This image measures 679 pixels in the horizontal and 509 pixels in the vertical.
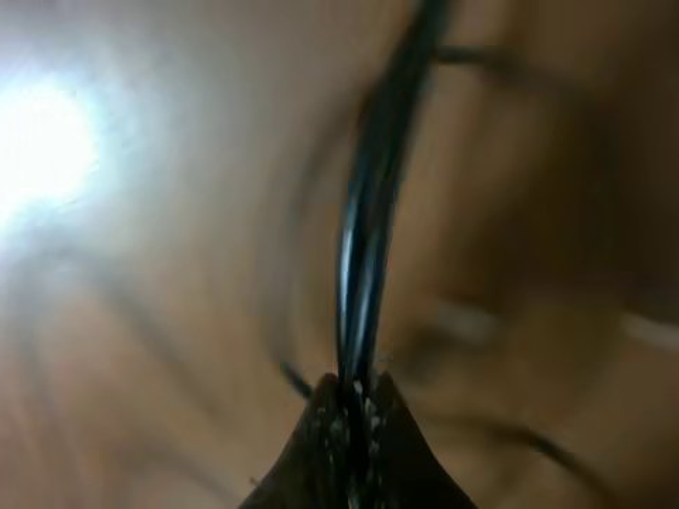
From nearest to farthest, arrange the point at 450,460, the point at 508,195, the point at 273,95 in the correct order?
the point at 273,95 → the point at 508,195 → the point at 450,460

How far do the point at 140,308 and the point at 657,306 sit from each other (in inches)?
8.66

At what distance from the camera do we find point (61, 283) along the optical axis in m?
0.173

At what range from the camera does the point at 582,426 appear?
0.222 meters

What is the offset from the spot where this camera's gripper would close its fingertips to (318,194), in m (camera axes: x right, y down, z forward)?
(-0.008, -0.057, 0.075)

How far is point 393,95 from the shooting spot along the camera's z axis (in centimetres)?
16.0

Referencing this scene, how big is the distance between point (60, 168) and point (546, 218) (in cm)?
18.1

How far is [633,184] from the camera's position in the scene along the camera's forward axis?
0.180 m

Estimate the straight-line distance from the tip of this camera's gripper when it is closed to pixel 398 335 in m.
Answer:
0.102

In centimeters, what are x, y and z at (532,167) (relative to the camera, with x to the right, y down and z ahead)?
(7.4, -3.3, 17.3)

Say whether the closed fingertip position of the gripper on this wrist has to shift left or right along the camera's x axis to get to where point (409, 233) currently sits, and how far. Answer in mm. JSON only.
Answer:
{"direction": "right", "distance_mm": 26}

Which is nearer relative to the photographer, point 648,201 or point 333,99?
point 333,99

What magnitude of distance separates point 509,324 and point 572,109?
90mm

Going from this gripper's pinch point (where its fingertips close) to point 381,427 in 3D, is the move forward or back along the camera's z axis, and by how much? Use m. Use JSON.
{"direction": "back", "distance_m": 0.024}

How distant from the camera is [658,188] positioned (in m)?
0.181

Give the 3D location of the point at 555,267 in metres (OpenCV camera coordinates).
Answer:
(0.090, 0.006, 0.190)

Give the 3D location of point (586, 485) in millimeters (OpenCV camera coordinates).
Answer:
(129, 121, 238)

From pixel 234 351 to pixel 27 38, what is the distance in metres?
0.130

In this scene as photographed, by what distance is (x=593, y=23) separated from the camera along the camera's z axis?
0.513 feet

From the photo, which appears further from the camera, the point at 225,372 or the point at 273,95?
the point at 225,372

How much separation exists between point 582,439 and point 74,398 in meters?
0.236

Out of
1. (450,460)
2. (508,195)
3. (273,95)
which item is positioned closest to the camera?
(273,95)

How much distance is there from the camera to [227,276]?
0.178 metres

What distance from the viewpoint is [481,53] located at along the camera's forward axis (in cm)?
15.7

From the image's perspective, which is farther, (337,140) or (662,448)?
(662,448)

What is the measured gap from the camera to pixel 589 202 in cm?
18.1

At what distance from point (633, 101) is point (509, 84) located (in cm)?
4.9
